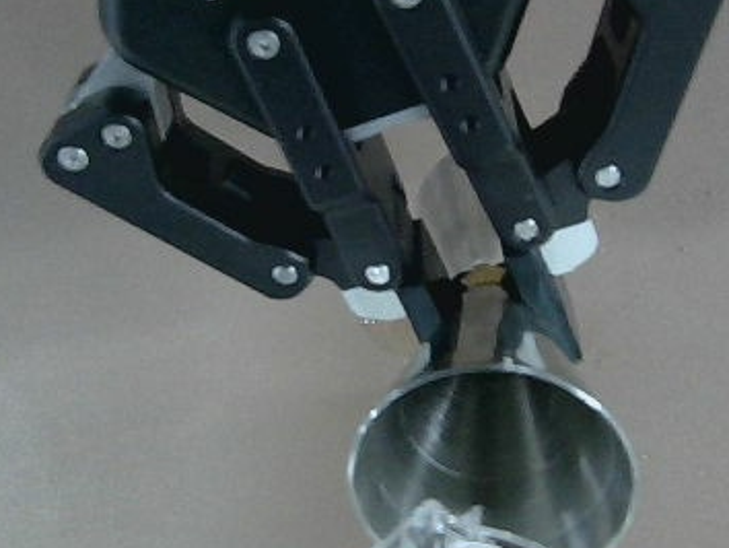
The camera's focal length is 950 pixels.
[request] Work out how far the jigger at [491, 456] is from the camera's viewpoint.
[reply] 7.0 inches
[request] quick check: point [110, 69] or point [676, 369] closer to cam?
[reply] Point [110, 69]
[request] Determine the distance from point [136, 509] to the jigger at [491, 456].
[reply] 9.3 inches
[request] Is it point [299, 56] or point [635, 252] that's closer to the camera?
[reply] Point [299, 56]
